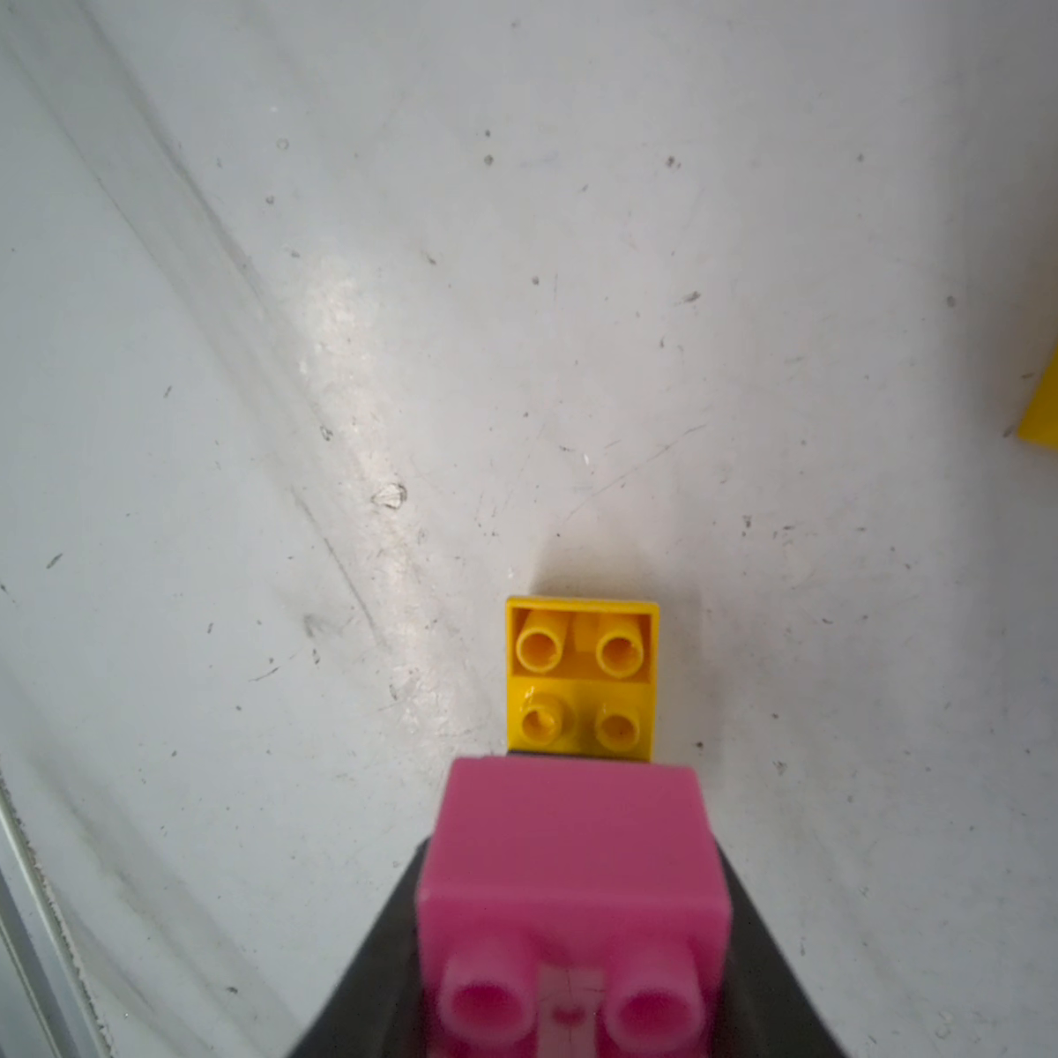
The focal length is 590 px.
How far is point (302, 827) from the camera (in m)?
0.162
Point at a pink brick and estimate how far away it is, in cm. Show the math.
Pixel: (571, 890)
Edges: (417, 907), (730, 907)
Size in the image = 730 - 417 = 313 px
True size ≈ 3.4 cm
Distance from the camera = focal length * true size / size in the image = 590 * 3.4 / 313 = 6.4 cm
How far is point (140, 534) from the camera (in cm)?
14.7
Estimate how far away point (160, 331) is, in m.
0.134
